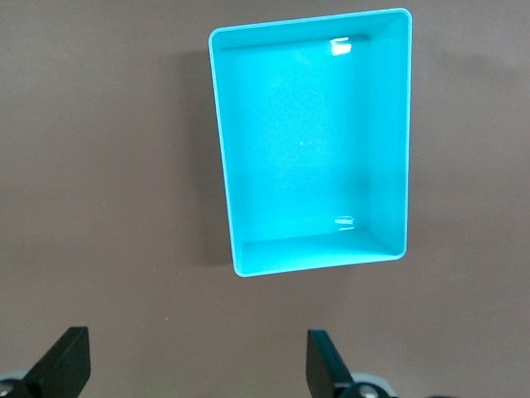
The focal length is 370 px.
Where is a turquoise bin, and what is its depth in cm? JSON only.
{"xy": [312, 90], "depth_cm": 54.9}
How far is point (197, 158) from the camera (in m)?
0.572
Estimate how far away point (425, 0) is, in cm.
52.0
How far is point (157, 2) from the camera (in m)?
0.513
